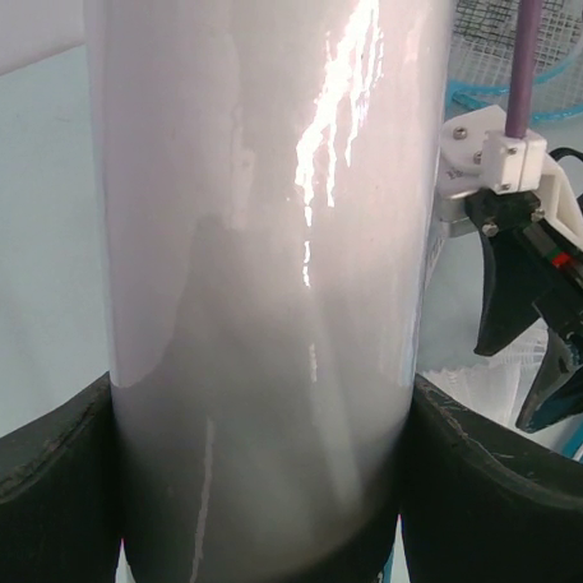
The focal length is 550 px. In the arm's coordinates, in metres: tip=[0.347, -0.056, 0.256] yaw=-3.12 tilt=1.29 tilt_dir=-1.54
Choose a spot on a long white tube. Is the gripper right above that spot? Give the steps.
Long white tube: at (268, 98)
Where the gripper would land: (263, 373)
Gap right in the picture ≈ 0.004 m
Gap up in the picture ≈ 0.013 m
Picture right, in the arm's axes = (cos(yaw), sin(yaw)) = (cos(-3.12), sin(-3.12)) = (-1.000, -0.022)
Picture up, in the arm's axes = (-sin(yaw), cos(yaw)) = (0.022, -1.000)
Move = gap right × picture right + gap up × picture up = 0.004 × (-1.000, -0.022) + 0.013 × (0.022, -1.000) = (-0.004, -0.013) m
New position = tip + move = (0.347, -0.056) + (-0.004, -0.013) = (0.343, -0.069) m
Distance to move = √((-0.004)² + (-0.013)²) = 0.014 m
Lined up (within 0.02 m)? 0.014 < 0.02, so yes
